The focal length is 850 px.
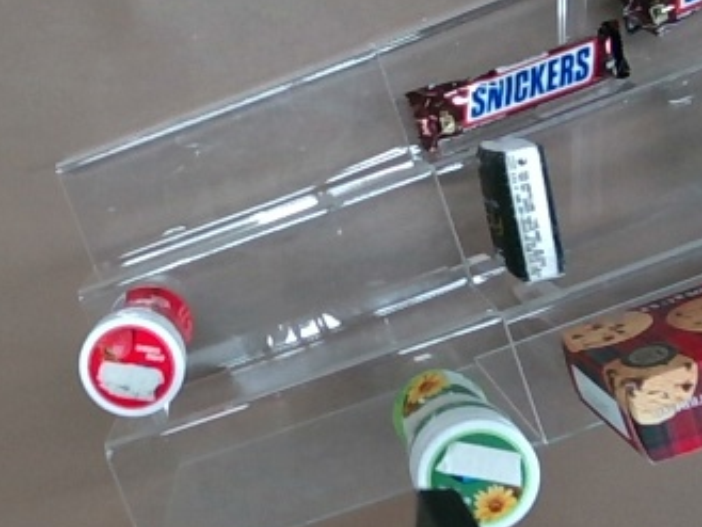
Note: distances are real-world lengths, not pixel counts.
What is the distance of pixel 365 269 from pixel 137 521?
0.223 m

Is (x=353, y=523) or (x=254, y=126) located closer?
(x=254, y=126)

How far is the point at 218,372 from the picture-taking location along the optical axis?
59.2 centimetres

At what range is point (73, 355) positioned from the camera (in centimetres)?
58.7

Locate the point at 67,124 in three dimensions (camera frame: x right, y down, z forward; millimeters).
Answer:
(-193, -94, 554)

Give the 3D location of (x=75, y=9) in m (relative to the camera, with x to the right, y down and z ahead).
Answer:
(-0.184, -0.171, 0.541)

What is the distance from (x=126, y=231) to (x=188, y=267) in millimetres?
50

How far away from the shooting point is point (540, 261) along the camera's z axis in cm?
46.2

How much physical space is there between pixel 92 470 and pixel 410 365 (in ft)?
0.787

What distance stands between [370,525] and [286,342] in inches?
5.92

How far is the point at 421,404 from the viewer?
0.411m

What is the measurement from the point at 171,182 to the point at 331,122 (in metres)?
0.116

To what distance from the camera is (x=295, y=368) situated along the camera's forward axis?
1.936ft

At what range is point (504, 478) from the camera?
0.367 m

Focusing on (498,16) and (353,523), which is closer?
(498,16)

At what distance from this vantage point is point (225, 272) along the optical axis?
58.0 centimetres

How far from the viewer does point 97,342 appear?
41.4cm

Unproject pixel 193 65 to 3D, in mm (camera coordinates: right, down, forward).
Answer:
(-105, -133, 555)

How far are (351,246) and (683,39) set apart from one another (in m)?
0.252

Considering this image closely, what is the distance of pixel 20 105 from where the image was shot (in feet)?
1.802

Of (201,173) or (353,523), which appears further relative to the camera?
(353,523)
